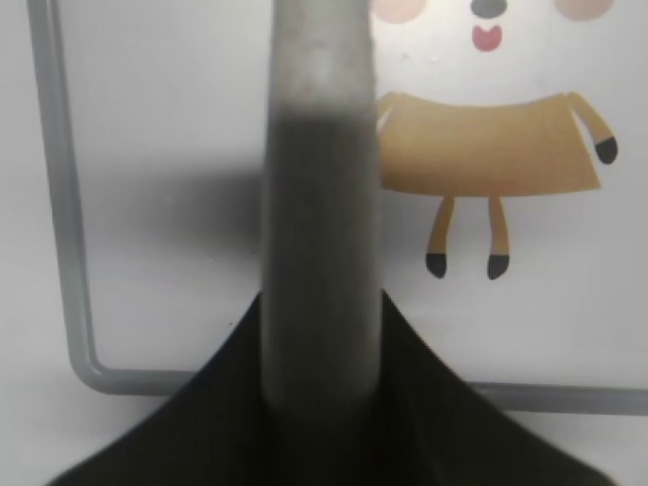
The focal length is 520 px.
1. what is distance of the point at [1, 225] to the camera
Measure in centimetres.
About 15.8 centimetres.
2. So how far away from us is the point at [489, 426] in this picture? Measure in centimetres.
About 6.9 centimetres.
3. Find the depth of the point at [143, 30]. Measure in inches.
About 5.4 inches.
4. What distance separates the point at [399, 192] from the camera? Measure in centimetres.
About 14.1 centimetres.
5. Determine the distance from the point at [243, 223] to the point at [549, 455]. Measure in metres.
About 0.104 metres.
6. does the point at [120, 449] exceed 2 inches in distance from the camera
Yes.
